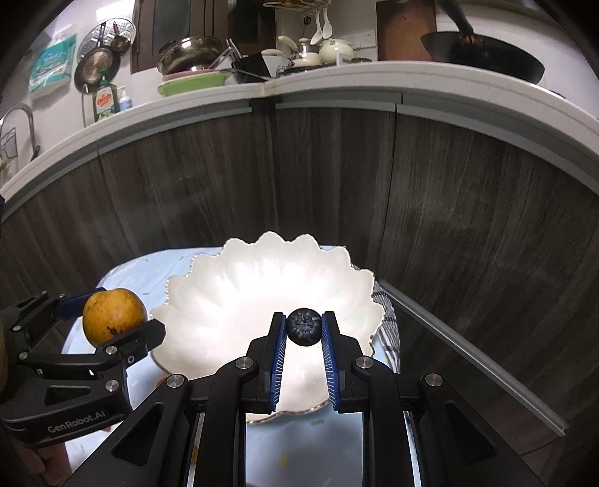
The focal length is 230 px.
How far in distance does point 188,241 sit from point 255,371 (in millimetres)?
588

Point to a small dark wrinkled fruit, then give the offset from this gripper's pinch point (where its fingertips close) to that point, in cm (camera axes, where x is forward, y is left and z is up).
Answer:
(304, 326), offset (-1.7, 0.0, 0.2)

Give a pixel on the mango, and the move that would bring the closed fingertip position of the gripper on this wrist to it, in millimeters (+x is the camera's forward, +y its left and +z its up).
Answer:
(112, 314), offset (-28, 117, 2)

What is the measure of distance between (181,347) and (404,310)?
0.39 m

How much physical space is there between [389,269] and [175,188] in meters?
0.51

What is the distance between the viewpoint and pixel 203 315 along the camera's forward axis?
30.9 cm

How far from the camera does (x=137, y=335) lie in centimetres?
10.5

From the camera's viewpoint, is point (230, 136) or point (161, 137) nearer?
point (161, 137)

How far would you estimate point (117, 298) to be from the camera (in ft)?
0.36

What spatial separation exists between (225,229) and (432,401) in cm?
64.5

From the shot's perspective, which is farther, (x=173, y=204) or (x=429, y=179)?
(x=173, y=204)

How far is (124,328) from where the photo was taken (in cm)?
10.3

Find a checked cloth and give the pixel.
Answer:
(389, 326)

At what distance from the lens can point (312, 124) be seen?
1.369ft

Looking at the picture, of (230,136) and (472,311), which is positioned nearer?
(472,311)

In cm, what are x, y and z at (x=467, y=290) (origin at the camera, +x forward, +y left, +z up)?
(27.9, -24.7, -4.9)

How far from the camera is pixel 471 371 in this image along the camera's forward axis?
0.988 ft

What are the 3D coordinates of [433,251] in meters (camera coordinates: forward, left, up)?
(0.314, -0.201, 0.009)

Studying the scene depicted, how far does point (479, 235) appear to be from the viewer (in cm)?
23.9

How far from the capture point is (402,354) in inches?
17.95
